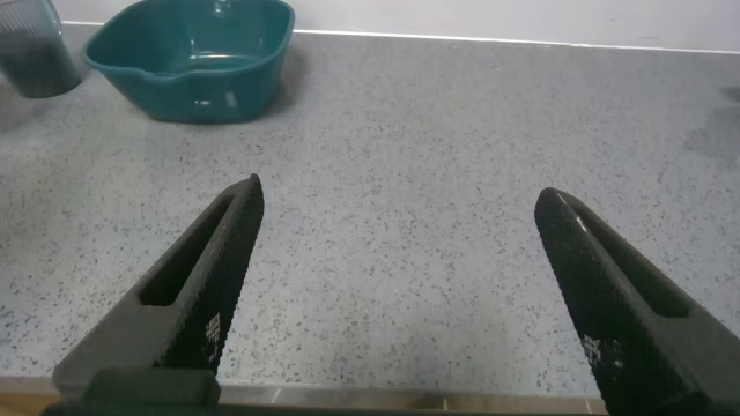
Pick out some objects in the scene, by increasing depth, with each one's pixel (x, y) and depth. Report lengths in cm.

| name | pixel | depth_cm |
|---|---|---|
| clear plastic cup | [35, 59] | 43.7 |
| teal plastic basin | [201, 61] | 53.0 |

